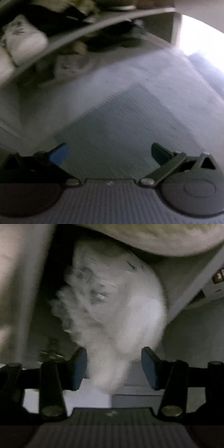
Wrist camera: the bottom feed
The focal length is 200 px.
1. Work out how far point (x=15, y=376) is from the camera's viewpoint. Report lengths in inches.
Its depth is about 3.3 in.
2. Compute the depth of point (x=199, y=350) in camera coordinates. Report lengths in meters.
The depth is 0.441 m.
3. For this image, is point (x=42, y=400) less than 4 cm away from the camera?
No.
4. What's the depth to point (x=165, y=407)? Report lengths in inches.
Somewhere near 2.5 in.
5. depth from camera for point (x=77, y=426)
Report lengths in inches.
The depth is 2.2 in.
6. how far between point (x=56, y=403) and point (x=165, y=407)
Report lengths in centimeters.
Just about 3.7 cm.
